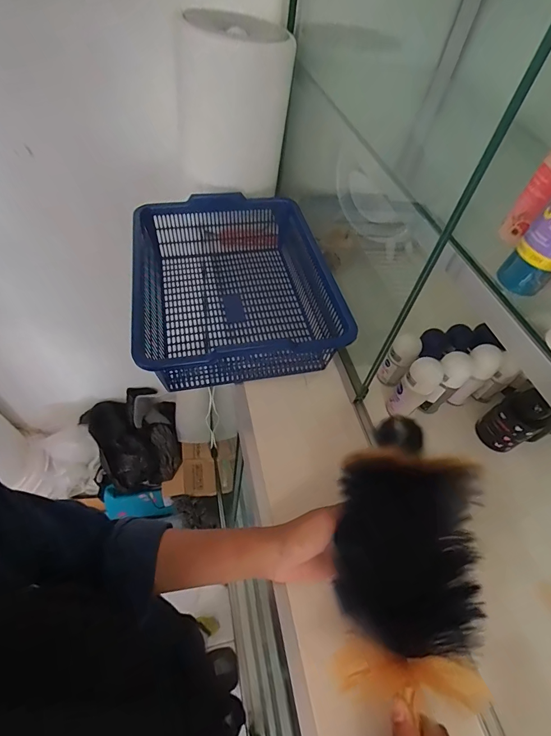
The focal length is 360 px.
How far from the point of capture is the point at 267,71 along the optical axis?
602 mm

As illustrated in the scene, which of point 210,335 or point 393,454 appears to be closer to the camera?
point 393,454

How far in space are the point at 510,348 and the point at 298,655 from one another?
16.86 inches

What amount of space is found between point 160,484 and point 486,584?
111.0cm

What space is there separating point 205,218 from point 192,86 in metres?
0.21

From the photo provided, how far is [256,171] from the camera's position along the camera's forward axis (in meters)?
0.85

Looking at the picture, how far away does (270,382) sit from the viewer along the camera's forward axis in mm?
509

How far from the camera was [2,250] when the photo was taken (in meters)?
0.96

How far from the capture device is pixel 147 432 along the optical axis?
129.5cm

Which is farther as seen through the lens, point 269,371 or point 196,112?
point 196,112

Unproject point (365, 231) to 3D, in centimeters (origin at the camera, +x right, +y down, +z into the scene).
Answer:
(18.1, -27.3, 72.2)

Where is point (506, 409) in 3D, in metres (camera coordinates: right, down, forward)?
(0.287, 0.051, 0.447)

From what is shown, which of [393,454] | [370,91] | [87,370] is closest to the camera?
[393,454]

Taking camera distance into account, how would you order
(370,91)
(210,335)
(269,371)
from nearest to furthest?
(269,371) → (210,335) → (370,91)

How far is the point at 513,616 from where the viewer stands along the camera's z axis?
0.37 meters

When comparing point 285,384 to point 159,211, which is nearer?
point 285,384

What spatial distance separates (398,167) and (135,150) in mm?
553

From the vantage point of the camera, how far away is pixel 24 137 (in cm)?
59.7

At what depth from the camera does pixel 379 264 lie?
2.372 ft

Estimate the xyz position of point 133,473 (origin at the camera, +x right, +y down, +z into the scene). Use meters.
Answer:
(-0.486, 0.362, 1.230)

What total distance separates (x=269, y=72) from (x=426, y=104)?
35.2cm

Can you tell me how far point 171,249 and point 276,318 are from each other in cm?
24.2

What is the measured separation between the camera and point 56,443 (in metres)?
1.21
